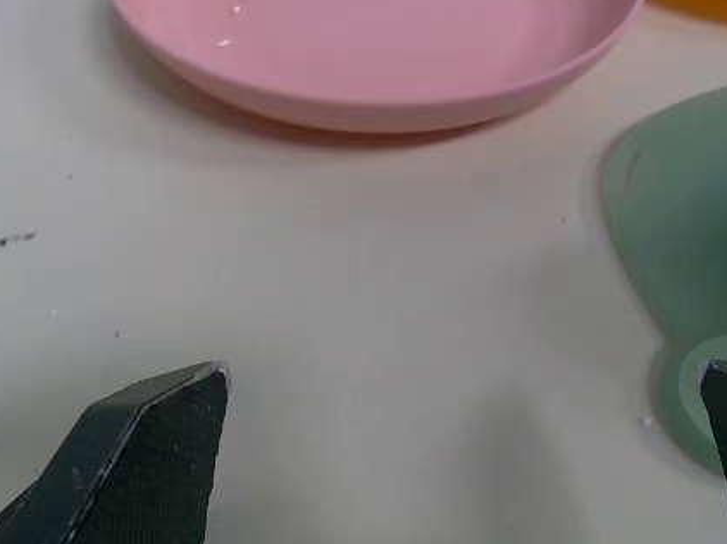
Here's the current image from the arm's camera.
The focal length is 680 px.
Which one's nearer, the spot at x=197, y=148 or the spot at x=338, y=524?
The spot at x=338, y=524
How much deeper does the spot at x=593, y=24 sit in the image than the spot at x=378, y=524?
114 millimeters
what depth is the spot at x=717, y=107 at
227 millimeters
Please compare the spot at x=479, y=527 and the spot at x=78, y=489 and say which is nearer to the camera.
The spot at x=78, y=489
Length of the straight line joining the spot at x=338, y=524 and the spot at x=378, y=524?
8 millimeters
